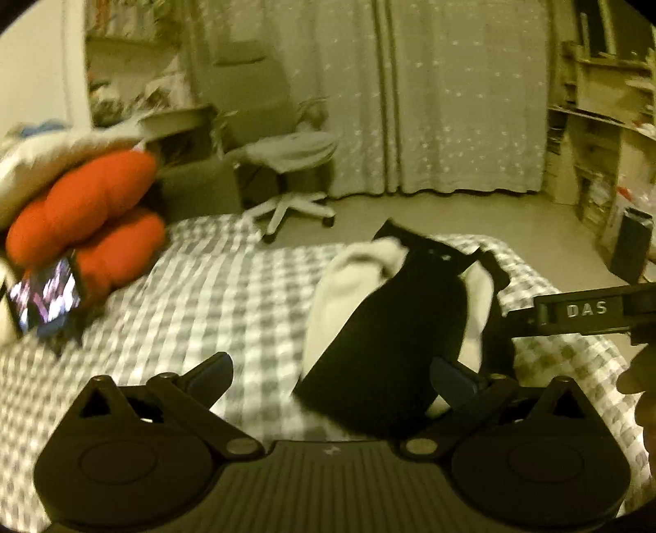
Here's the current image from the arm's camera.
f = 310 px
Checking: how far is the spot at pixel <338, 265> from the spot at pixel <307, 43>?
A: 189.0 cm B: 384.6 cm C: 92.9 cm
A
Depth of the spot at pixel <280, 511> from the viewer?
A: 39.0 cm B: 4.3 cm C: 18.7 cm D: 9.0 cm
B
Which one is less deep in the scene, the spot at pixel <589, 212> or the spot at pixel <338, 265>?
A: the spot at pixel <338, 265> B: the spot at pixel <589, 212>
A
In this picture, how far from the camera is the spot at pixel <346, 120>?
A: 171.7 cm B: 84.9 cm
A
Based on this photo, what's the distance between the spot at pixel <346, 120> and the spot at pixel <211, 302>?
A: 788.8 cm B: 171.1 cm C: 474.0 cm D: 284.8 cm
B
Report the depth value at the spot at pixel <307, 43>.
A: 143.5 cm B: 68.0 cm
A
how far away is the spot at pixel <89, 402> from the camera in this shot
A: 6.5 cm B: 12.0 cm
A
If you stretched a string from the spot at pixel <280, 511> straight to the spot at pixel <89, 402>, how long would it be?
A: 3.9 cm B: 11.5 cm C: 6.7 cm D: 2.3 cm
C
